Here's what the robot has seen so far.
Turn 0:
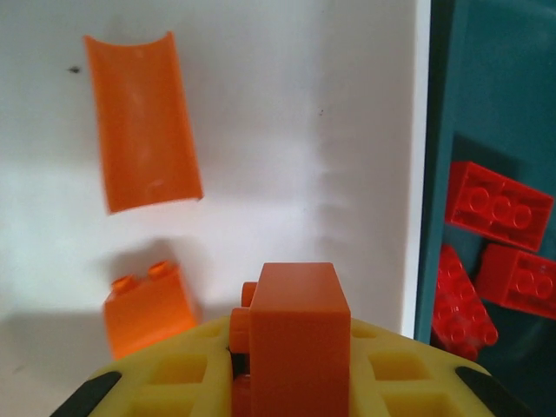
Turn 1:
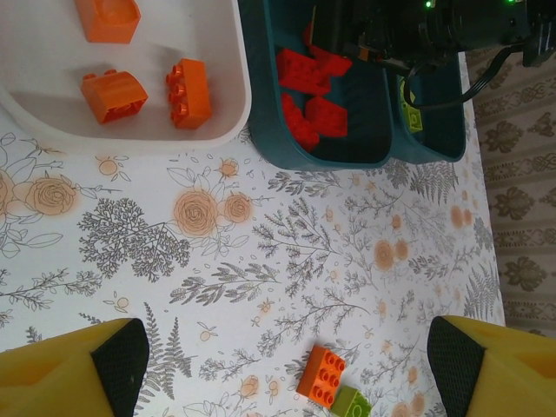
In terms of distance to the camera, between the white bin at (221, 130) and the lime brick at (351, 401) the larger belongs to the lime brick.
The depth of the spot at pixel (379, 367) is 40.6 cm.
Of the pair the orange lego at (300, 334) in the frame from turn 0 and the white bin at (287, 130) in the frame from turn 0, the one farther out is the white bin.
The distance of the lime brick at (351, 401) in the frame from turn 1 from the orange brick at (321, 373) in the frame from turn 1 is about 5.2 cm.
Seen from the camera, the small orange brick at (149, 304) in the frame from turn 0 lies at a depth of 13.4 cm.
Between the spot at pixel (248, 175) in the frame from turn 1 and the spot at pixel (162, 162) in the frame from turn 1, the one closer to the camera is the spot at pixel (162, 162) in the frame from turn 1.
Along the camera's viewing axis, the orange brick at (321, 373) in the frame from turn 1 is 32.5 cm out.
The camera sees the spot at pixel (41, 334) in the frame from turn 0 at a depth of 14.1 cm.
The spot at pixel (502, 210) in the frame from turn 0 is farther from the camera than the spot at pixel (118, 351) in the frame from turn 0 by 5.3 cm.
